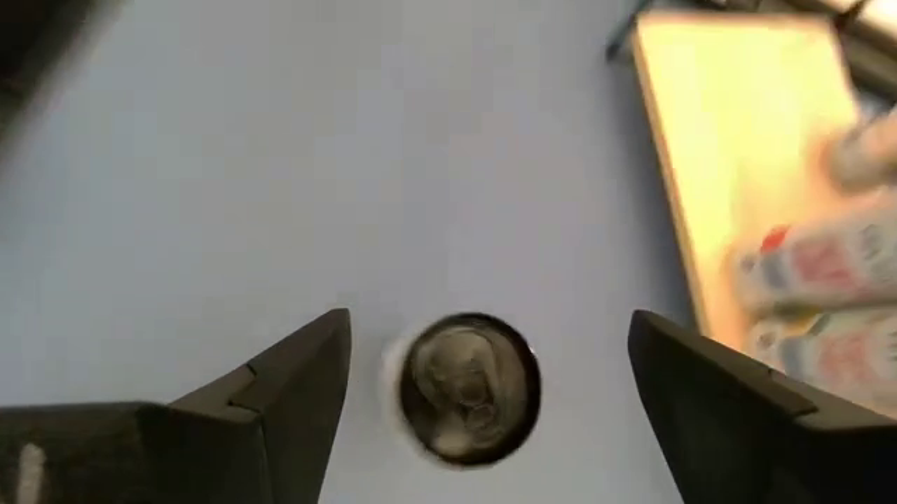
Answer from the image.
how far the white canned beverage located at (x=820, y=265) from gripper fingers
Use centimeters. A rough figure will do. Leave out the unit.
25
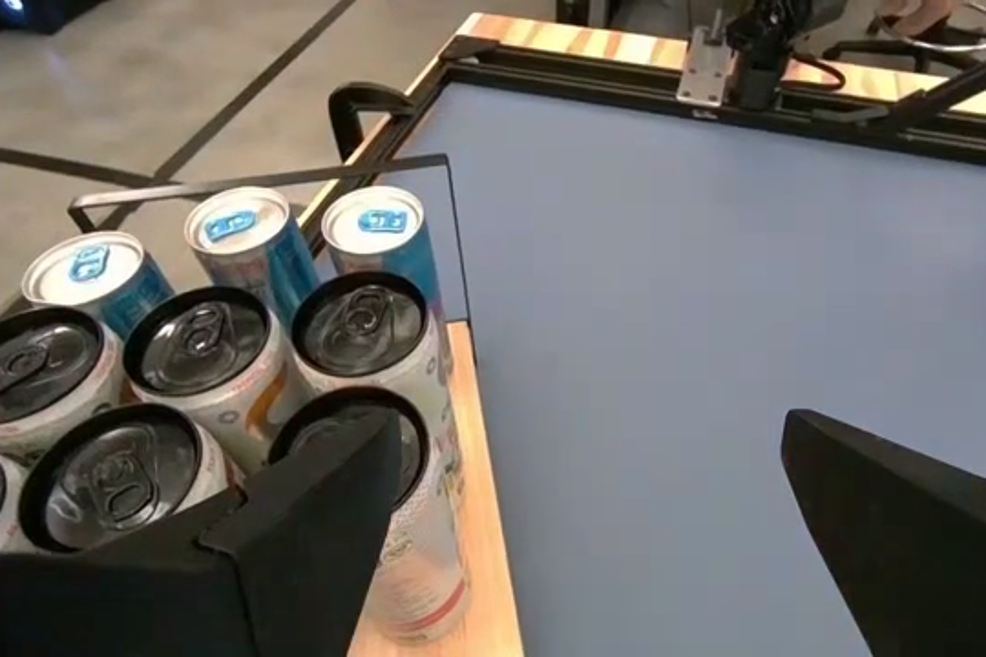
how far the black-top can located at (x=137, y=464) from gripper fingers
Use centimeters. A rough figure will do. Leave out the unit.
17
